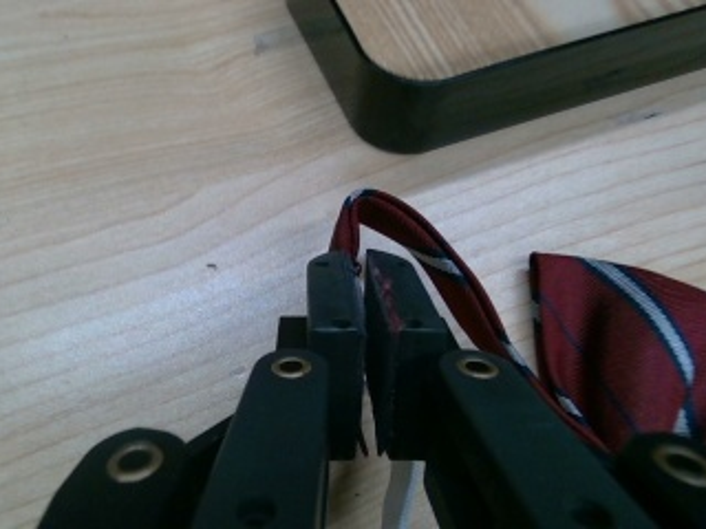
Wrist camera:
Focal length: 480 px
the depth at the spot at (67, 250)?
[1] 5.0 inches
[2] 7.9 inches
[1]
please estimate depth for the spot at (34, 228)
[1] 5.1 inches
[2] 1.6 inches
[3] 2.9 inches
[1]
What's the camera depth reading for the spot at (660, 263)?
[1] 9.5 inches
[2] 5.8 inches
[2]
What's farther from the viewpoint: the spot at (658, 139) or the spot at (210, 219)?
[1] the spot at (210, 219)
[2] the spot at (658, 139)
[2]
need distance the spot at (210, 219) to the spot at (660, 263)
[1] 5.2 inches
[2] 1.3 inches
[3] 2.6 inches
[1]
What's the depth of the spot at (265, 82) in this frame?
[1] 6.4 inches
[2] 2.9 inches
[1]
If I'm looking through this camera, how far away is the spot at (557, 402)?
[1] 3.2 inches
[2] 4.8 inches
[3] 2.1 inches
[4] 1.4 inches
[2]
